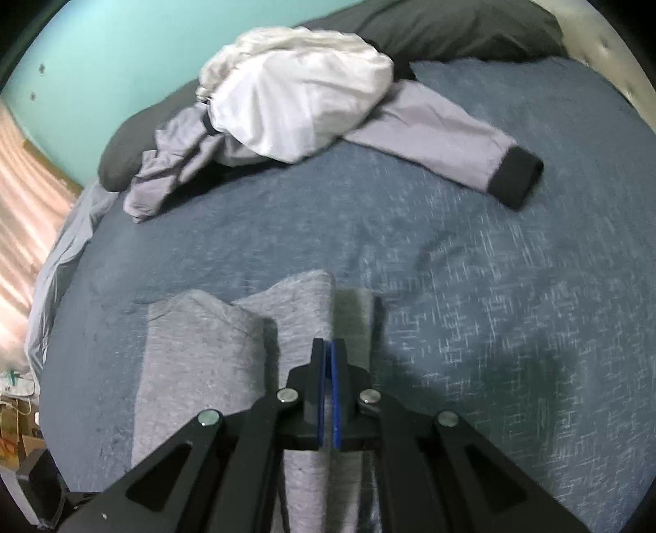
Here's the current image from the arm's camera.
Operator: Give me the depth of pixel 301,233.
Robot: 24.2 centimetres from the camera.
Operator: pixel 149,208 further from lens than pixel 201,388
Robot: Yes.
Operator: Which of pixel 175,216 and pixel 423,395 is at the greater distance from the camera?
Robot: Pixel 175,216.
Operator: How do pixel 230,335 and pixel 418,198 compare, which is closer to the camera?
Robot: Pixel 230,335, it seems.
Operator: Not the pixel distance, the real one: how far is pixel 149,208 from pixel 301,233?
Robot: roughly 35.9 centimetres
